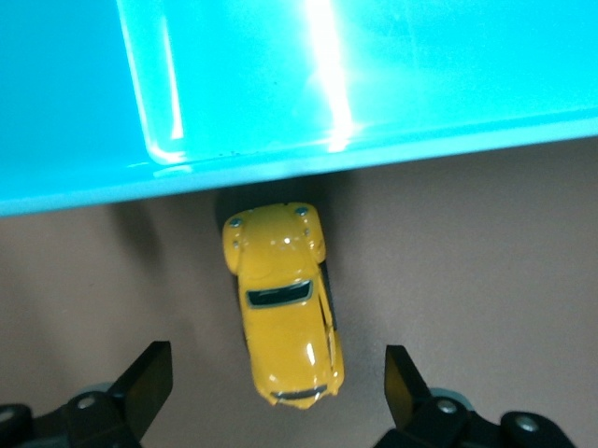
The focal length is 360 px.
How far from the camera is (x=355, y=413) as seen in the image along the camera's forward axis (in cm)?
20.7

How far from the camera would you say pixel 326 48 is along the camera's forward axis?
172 mm

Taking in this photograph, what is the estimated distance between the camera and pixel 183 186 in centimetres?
12.1

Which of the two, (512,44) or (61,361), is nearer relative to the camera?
(512,44)

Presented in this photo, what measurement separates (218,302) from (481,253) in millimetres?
143

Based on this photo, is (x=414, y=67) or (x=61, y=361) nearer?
(x=414, y=67)

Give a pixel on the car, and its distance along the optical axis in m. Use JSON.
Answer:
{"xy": [282, 302], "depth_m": 0.162}

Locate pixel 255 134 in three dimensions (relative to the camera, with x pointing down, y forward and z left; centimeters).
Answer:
(-4.6, 17.8, 2.3)

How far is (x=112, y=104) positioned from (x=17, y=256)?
0.343 feet

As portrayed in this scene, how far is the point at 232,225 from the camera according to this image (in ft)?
0.560

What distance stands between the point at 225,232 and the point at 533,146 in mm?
160

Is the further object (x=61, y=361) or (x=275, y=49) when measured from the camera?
(x=61, y=361)

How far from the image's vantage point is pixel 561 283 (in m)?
0.196

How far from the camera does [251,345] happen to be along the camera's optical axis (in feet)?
0.550

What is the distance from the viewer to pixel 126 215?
184 mm

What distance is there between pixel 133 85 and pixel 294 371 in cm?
15.1

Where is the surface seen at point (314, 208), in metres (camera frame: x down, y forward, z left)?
(-0.009, 0.176, -0.006)

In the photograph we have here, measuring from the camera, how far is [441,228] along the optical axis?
189 mm
